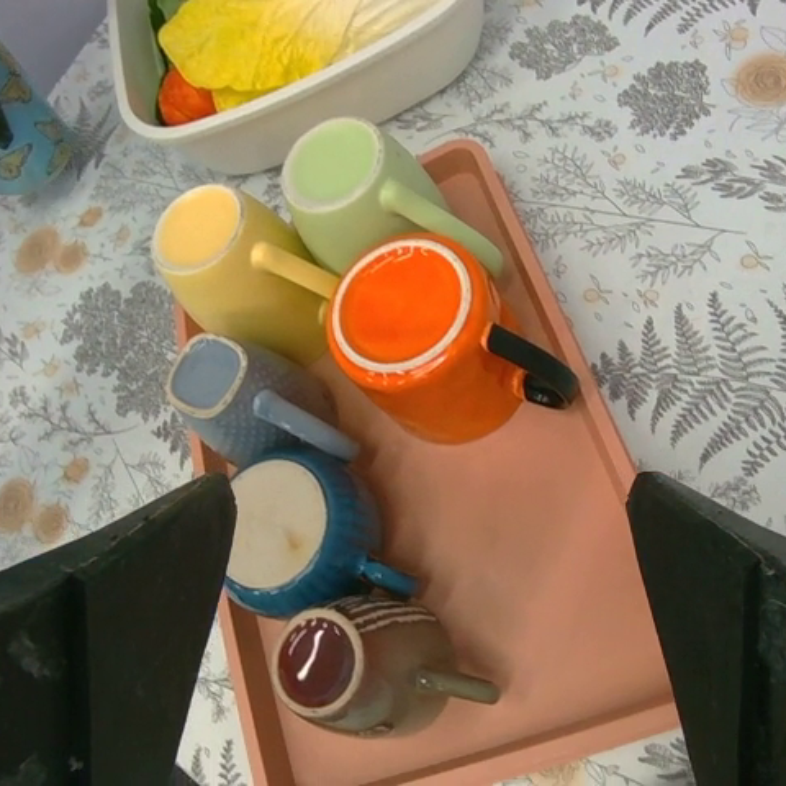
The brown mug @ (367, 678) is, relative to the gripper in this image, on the left.
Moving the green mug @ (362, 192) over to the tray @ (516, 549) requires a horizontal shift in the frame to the right.
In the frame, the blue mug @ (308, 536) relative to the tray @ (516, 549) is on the left.
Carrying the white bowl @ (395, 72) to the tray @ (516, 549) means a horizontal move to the right in the frame.
